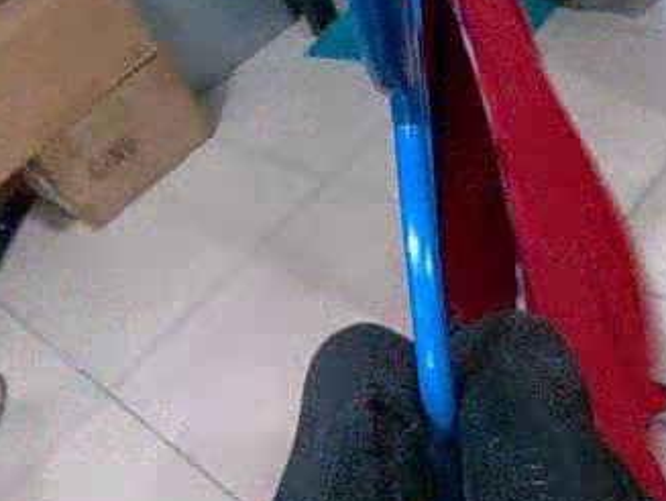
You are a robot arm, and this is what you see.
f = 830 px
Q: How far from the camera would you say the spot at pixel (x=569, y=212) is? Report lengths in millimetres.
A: 173 mm
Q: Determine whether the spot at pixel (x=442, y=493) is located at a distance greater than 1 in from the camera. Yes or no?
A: yes
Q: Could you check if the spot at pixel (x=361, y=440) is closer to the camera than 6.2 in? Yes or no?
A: yes
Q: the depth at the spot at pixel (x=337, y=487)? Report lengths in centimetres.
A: 6.8 cm
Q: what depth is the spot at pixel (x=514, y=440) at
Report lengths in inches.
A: 2.7 in
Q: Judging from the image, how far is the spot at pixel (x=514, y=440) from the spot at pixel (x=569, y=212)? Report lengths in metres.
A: 0.113 m
